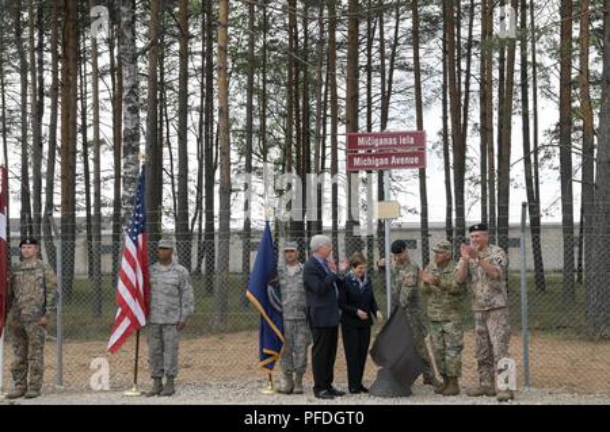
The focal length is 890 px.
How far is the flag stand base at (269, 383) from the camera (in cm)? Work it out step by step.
Edge pixels: (269, 372), (269, 394)
Actual size ≈ 24.2 cm
Size in the image = 394 - 372 = 22 px
Distance from the camera = focal length * actual size / size in the image = 890 * 24.2 / 22 = 979.0 cm
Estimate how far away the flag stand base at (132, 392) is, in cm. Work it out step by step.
Edge pixels: (123, 392), (142, 392)
Actual size ≈ 20.7 cm
Size in the image = 142 - 123 = 19 px
Distance from the camera = focal length * actual size / size in the image = 890 * 20.7 / 19 = 969.6 cm
